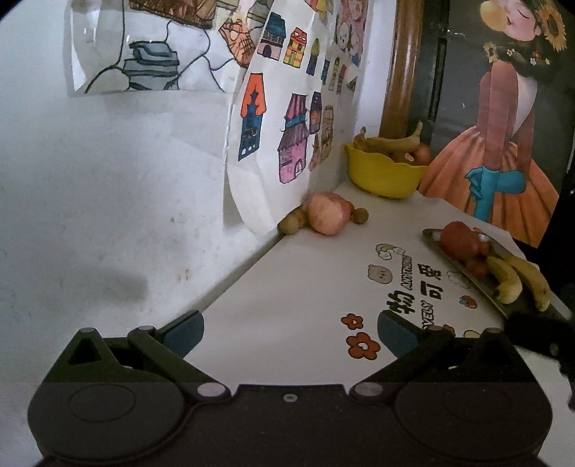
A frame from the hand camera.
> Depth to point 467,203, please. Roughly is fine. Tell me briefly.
About 834 millimetres.
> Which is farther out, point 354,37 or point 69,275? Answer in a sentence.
Point 354,37 is the more distant one.
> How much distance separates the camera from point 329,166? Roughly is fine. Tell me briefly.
Around 508 millimetres.
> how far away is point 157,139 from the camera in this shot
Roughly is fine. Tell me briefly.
Close to 139 millimetres.
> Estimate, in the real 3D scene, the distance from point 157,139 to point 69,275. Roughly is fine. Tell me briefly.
Roughly 94 millimetres in a straight line.
